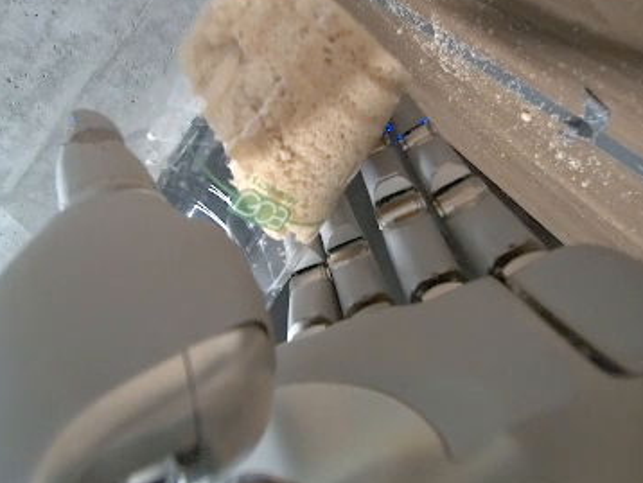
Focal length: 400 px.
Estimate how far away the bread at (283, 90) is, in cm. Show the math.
Real size: about 5.1 cm
Edge pixels: (230, 158), (345, 13)
Size in pixels = sqrt((345 - 230)^2 + (158 - 13)^2) = 185 px
Depth = focal length * real size / size in pixels = 400 * 5.1 / 185 = 11.0 cm
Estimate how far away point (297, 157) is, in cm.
11.7
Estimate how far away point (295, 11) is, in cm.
11.6
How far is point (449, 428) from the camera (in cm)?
5.2
